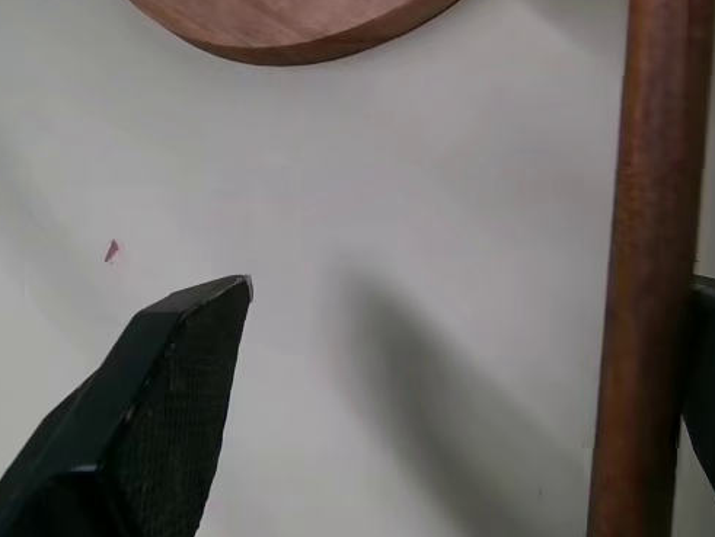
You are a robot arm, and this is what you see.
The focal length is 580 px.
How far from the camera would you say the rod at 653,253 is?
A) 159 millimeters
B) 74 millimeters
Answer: B
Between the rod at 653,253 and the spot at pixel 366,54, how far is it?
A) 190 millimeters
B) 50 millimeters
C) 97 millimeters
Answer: C
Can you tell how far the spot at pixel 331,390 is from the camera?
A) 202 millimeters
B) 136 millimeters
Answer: B
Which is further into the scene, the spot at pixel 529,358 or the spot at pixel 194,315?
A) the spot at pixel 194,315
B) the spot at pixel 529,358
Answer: B
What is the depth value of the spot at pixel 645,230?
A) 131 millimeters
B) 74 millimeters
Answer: B
